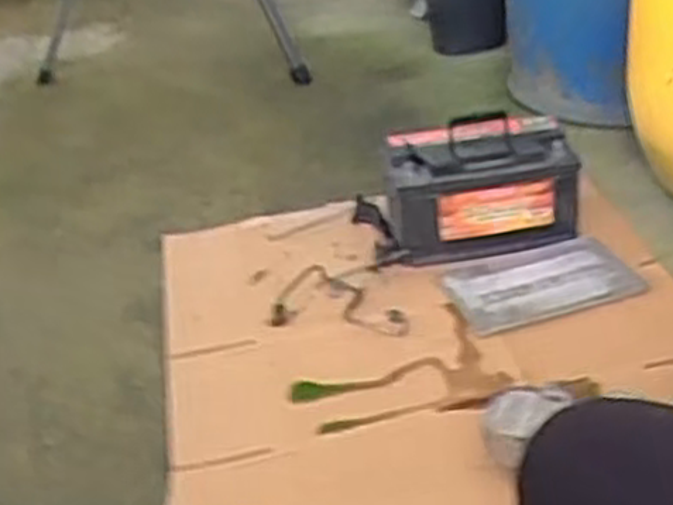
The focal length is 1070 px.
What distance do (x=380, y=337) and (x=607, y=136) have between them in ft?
2.56

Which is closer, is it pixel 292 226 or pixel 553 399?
pixel 553 399

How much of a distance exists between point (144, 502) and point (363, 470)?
27.8cm

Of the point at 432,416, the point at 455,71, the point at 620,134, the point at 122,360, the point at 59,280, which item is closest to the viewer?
the point at 432,416

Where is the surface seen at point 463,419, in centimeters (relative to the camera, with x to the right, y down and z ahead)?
(16.8, 22.1, 140.0)

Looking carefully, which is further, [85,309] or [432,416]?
[85,309]

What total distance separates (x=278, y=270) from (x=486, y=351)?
436mm

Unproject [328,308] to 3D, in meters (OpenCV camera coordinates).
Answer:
(-0.013, 0.087, 1.670)

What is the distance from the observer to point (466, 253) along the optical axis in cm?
177.8

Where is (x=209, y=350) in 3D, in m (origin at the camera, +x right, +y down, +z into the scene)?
(-0.192, 0.149, 1.636)

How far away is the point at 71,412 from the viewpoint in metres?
1.53

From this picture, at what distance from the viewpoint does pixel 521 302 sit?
1.62 metres

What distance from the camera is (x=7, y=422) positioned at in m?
1.53

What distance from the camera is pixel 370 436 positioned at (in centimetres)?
139.7

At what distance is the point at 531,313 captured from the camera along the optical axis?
159.6 centimetres

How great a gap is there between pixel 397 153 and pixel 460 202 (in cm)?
13.0

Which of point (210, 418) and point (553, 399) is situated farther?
point (210, 418)

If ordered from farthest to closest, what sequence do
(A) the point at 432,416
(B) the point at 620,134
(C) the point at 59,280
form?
(B) the point at 620,134, (C) the point at 59,280, (A) the point at 432,416

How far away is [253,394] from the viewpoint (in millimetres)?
1523

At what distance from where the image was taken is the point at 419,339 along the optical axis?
1554 mm

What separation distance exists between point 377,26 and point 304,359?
1.52m

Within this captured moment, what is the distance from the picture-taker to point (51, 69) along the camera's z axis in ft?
8.66

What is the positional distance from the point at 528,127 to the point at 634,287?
337mm
